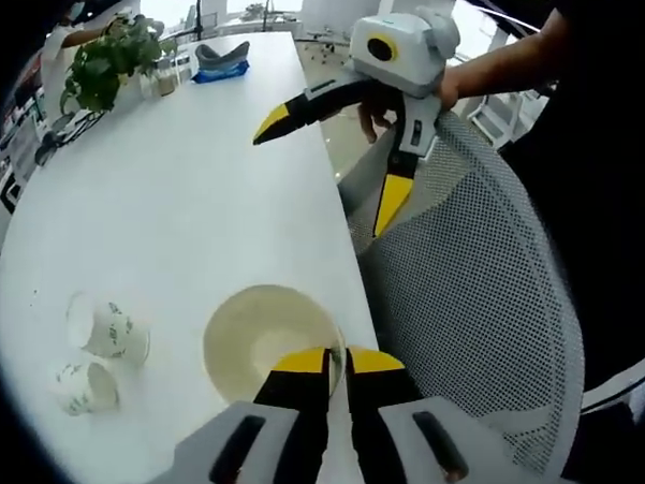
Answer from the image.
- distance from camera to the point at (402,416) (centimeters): 4.6
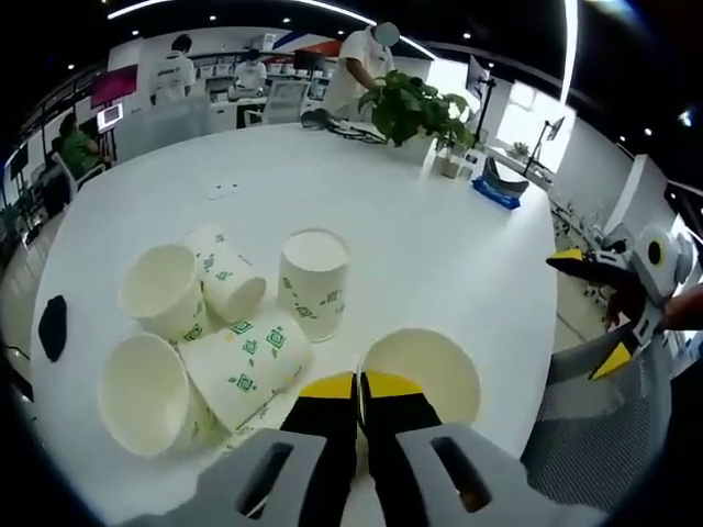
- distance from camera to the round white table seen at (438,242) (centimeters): 38.0
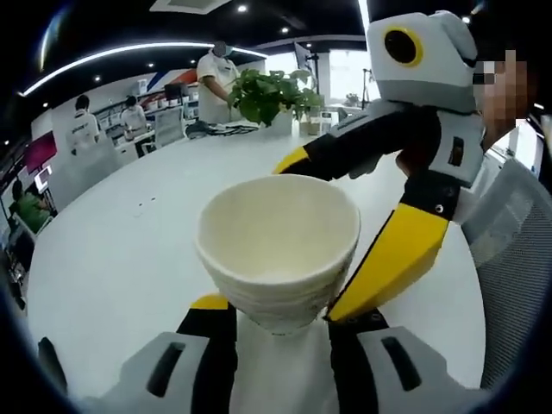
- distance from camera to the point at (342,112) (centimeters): 68.3
